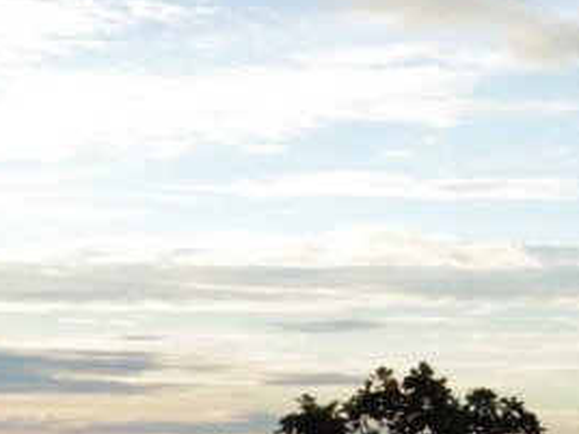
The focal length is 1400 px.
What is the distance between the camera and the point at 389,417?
184 feet

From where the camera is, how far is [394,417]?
5594 centimetres

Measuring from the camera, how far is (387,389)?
184ft

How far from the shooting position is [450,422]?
54.9m
